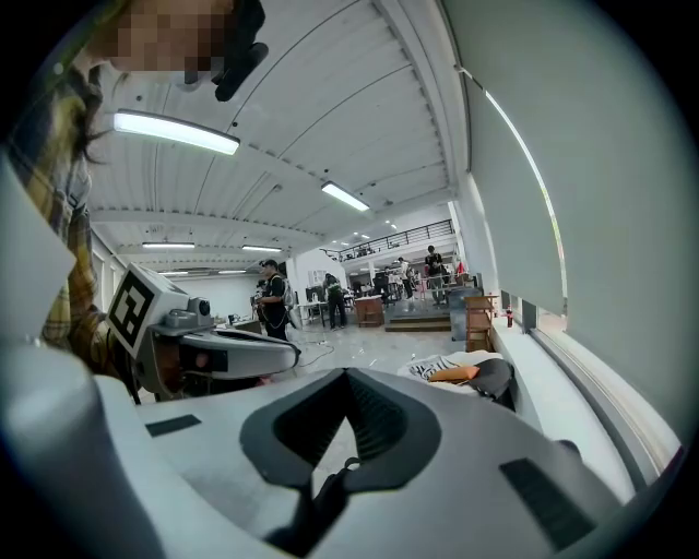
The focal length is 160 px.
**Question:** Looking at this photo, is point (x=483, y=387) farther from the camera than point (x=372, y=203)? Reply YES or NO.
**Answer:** NO

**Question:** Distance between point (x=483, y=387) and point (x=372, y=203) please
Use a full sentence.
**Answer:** From point (x=483, y=387) to point (x=372, y=203) it is 11.8 feet.

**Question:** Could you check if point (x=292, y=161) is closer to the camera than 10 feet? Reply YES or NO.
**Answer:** YES

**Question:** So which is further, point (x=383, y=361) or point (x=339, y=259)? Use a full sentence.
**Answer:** In terms of distance to the camera, between point (x=383, y=361) and point (x=339, y=259) the larger belongs to point (x=339, y=259).

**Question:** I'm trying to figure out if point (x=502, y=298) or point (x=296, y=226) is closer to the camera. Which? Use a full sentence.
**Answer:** When point (x=502, y=298) and point (x=296, y=226) are compared by distance to the camera, the closer is point (x=502, y=298).

